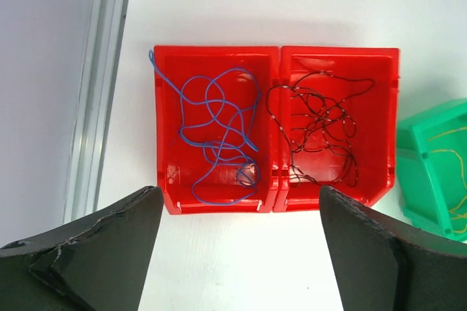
- the green plastic bin near (462,129) side relative to gripper (left/right): Right.
- TCP to the green plastic bin near (462,129) along tool axis: 17.8 cm.
